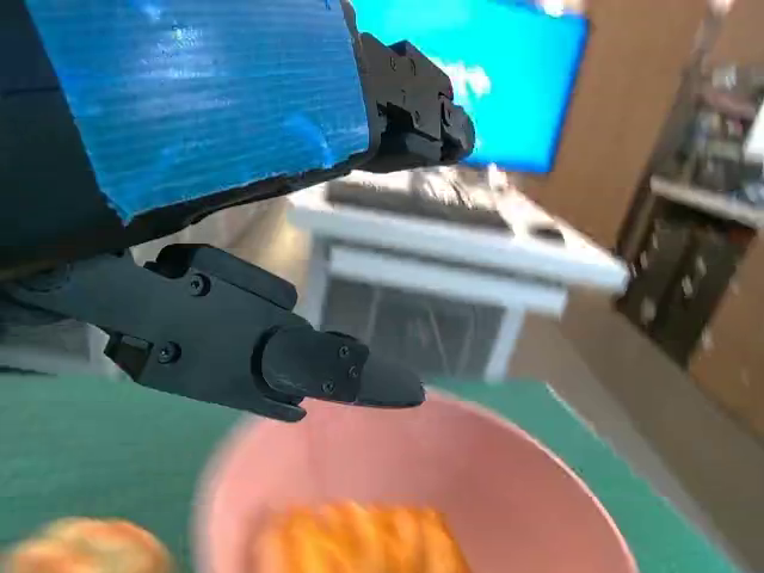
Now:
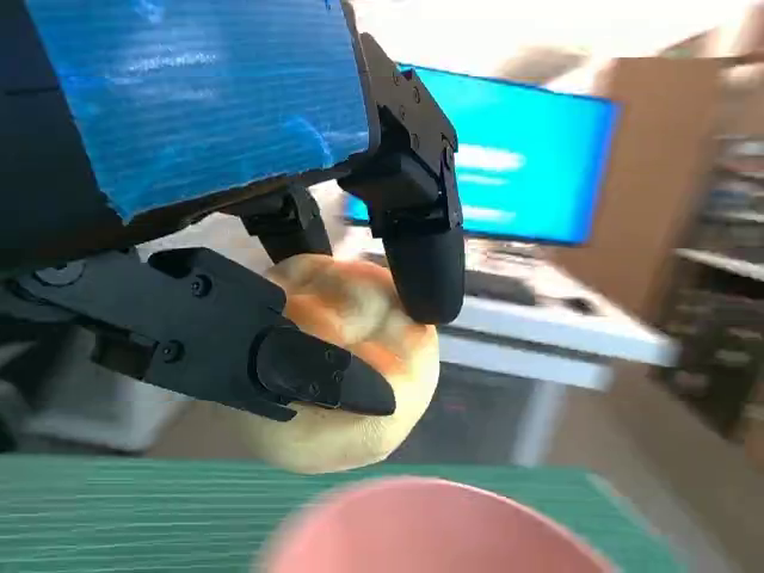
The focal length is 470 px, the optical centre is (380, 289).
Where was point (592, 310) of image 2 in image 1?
[559, 240]
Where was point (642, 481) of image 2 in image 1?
[599, 403]
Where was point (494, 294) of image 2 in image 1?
[462, 222]
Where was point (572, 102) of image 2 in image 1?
[545, 21]
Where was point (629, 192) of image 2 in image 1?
[602, 125]
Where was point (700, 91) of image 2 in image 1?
[679, 16]
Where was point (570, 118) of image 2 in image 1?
[543, 39]
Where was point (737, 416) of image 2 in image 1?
[693, 342]
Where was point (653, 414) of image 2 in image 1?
[613, 343]
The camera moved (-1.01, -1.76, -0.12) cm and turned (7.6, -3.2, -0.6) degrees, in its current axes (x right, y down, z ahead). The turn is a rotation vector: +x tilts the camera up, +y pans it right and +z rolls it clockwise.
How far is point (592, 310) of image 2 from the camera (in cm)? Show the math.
In image 1: (559, 240)
Lens distortion: small
Corrected for the turn = (559, 240) rotated by (-7.6, 3.2, 0.6) degrees = (589, 304)
Parallax in y = 304 − 310 = -6 px, too small to triangulate
Estimated depth ≈ 105.4 cm
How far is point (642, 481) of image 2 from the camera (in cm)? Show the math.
In image 1: (599, 403)
Lens distortion: small
Corrected for the turn = (599, 403) rotated by (-7.6, 3.2, 0.6) degrees = (641, 479)
Parallax in y = 479 − 481 = -2 px, too small to triangulate
Estimated depth ≈ 173.8 cm
